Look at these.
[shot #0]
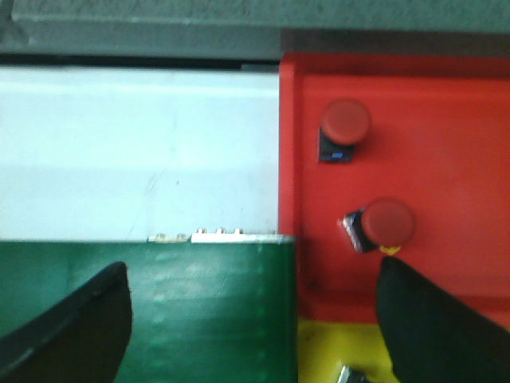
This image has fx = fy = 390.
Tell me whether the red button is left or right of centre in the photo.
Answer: right
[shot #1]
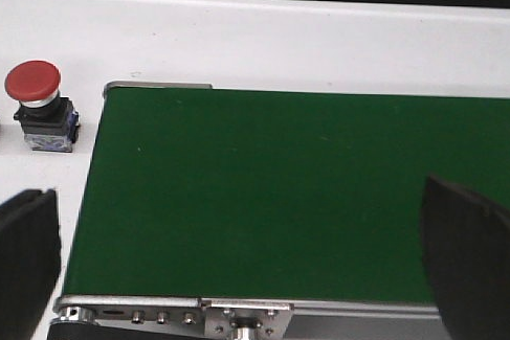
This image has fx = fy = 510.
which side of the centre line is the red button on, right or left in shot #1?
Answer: left
